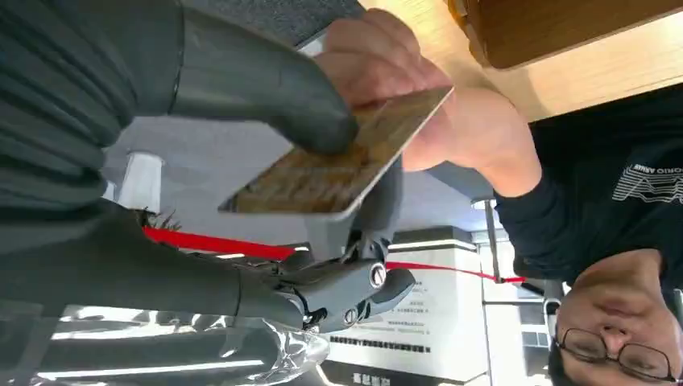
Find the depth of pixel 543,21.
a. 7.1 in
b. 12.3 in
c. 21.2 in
a.

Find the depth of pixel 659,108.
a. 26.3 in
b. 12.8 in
a.

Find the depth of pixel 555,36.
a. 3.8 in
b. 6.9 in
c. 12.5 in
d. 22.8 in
b.

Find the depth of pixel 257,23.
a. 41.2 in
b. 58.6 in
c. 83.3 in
b.

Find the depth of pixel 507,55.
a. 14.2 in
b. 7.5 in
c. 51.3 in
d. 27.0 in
b.

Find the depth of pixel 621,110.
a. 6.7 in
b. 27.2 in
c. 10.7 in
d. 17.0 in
b.

